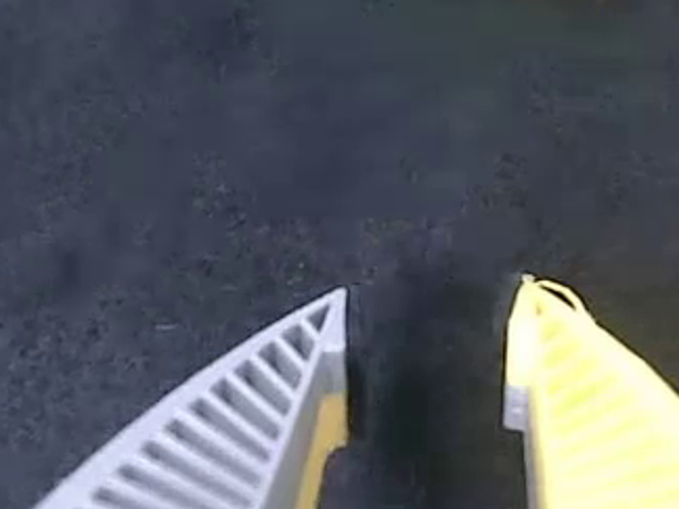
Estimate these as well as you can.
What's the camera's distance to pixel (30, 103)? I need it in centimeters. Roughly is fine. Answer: 17
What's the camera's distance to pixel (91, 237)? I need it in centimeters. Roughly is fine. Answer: 16
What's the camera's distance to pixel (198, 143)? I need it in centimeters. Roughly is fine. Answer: 16
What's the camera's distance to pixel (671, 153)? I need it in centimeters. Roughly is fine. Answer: 14
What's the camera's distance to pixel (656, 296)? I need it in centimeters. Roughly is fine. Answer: 14
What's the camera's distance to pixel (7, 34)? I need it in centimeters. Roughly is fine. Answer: 17
